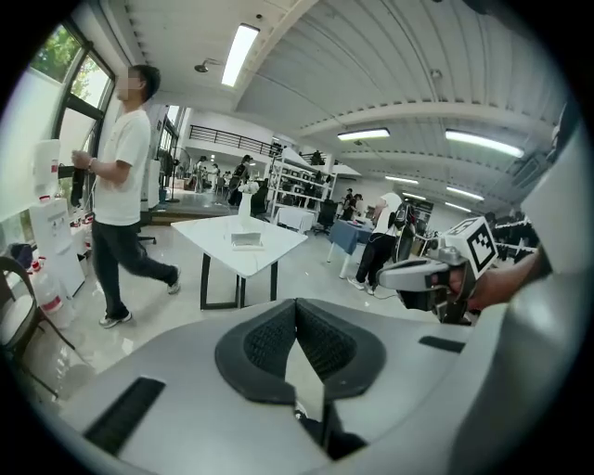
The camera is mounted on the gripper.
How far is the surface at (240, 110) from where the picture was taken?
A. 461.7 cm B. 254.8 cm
B
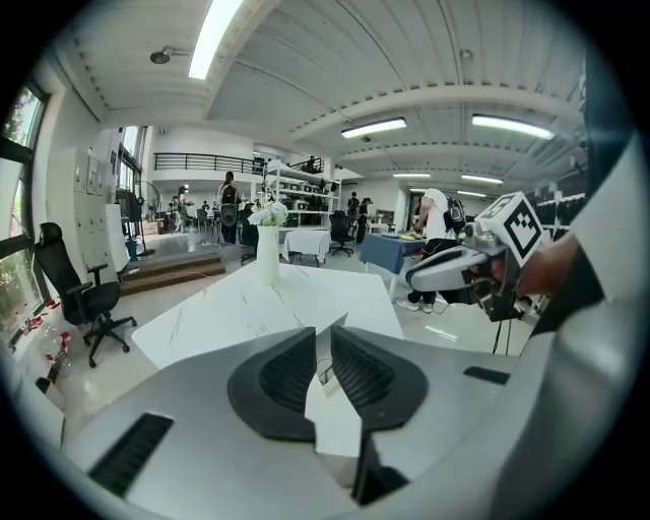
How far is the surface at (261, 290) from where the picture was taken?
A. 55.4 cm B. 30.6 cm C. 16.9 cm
A
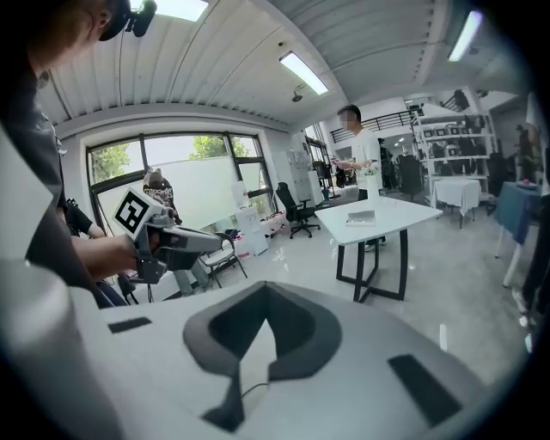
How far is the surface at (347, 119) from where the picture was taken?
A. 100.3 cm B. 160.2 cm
A
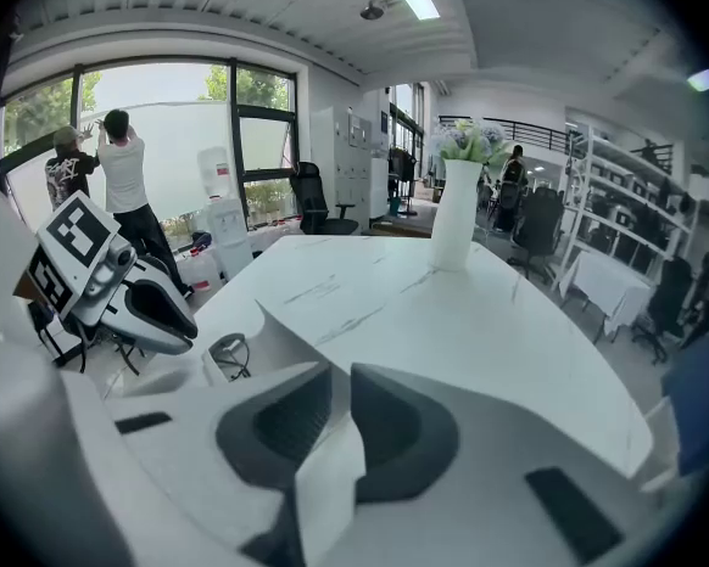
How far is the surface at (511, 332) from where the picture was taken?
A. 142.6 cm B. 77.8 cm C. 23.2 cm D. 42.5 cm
C
